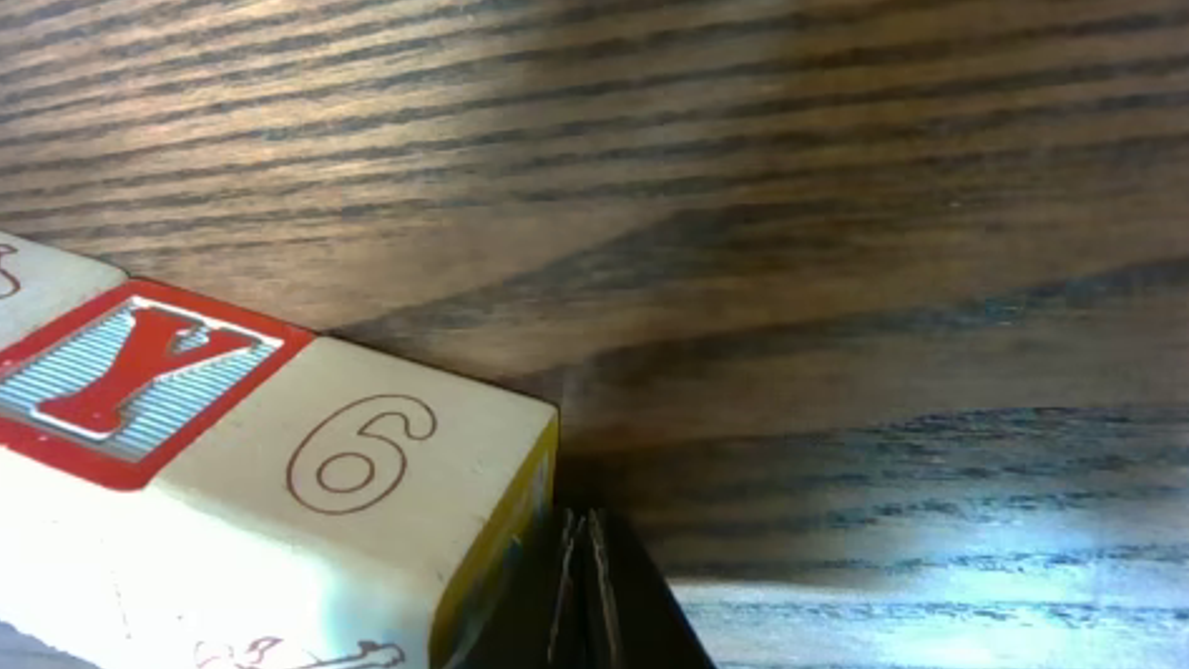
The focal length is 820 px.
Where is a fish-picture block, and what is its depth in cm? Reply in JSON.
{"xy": [235, 499], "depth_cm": 7.8}
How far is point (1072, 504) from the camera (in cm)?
7.5
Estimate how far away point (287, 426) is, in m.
0.087
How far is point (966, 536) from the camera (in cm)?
8.1
